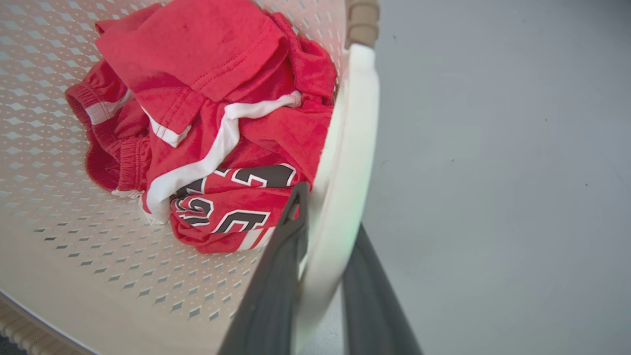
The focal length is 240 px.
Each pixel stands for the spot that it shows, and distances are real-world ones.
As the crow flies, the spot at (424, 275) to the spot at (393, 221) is 2.7 inches.
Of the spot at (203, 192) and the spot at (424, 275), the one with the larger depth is the spot at (424, 275).
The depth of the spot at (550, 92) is 10.2 inches.
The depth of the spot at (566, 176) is 10.0 inches.
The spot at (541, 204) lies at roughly 10.1 inches from the camera.
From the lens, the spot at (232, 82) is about 6.6 inches away.
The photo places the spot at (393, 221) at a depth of 10.9 inches.
